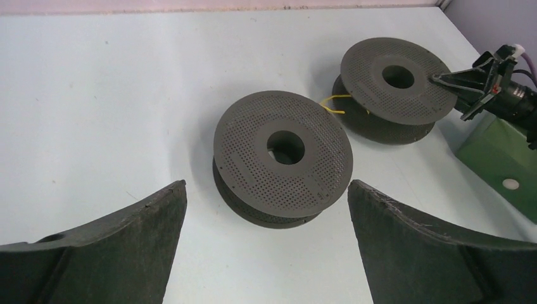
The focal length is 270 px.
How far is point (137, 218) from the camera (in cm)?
9.2
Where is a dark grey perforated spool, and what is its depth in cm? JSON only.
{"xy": [289, 186], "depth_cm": 35.3}
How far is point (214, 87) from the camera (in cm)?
48.8
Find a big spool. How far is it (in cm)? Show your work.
Location: (396, 106)
Edges: (340, 74), (449, 111)
Apparent size = √((449 - 340)² + (111 - 74)²) = 115 px
Real size ≈ 18.2 cm
Distance from the camera = focal length × real size / apparent size = 270 × 18.2 / 115 = 42.7 cm
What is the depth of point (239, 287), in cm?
34.5
